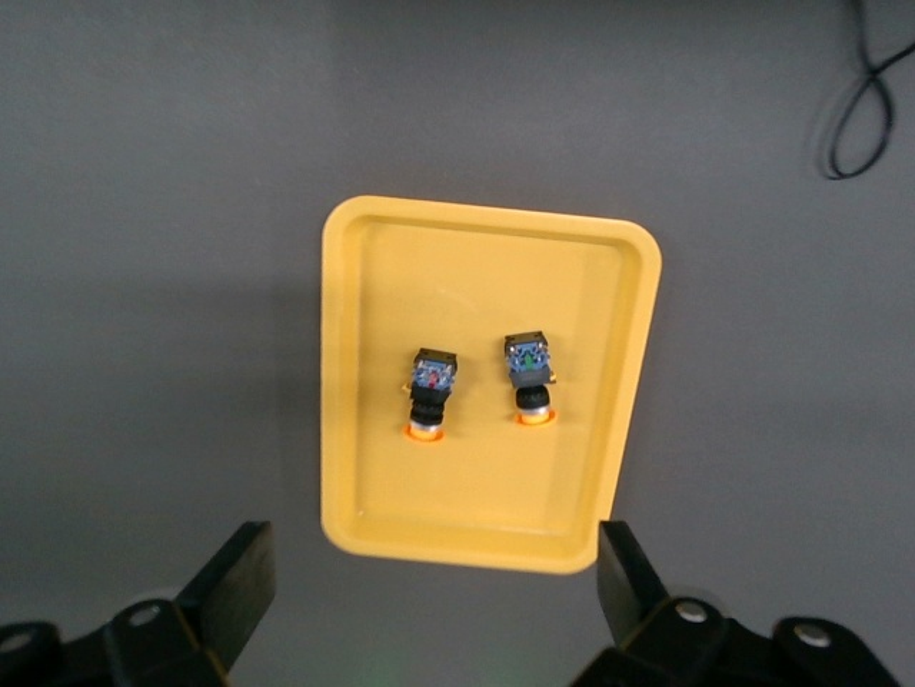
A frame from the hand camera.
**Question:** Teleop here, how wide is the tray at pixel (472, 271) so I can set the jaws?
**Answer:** 26.8 cm

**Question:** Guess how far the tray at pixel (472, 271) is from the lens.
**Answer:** 46.5 cm

